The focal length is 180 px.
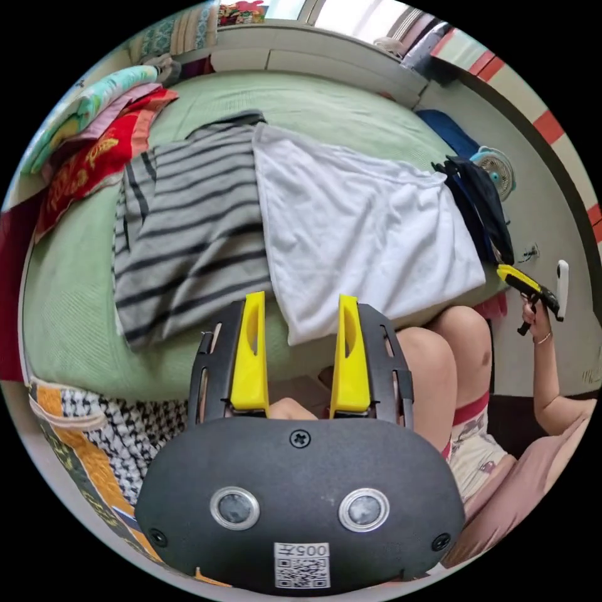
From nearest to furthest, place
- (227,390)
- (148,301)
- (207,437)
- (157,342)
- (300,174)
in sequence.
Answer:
(207,437), (227,390), (148,301), (157,342), (300,174)

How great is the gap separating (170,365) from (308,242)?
9.49 inches

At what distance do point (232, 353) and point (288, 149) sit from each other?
12.19 inches

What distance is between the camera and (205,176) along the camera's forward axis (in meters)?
0.189

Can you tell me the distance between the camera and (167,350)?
18.1 cm

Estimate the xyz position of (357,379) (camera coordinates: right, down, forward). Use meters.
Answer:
(0.024, 0.032, 0.071)

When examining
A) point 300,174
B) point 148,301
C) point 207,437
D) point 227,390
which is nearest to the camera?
point 207,437

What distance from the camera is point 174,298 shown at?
0.174 m

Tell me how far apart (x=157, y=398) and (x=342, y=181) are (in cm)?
46.7

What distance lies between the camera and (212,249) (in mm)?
181

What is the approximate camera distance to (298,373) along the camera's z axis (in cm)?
24.8

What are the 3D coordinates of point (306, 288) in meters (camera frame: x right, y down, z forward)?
(0.004, -0.020, 0.213)

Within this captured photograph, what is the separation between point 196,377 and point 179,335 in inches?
6.33

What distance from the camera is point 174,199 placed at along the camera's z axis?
0.174 meters

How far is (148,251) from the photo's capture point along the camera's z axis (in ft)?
0.487

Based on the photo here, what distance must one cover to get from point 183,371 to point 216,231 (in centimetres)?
18.4

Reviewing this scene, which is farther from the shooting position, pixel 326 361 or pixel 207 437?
pixel 326 361

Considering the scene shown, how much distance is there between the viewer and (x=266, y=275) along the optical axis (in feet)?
0.675

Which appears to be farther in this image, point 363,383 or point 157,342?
point 157,342

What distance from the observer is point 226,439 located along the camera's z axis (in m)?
0.044

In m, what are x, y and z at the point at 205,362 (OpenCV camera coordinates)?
(-0.046, 0.027, 0.073)

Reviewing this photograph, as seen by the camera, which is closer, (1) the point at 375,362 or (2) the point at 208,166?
(1) the point at 375,362

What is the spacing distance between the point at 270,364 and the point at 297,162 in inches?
12.06
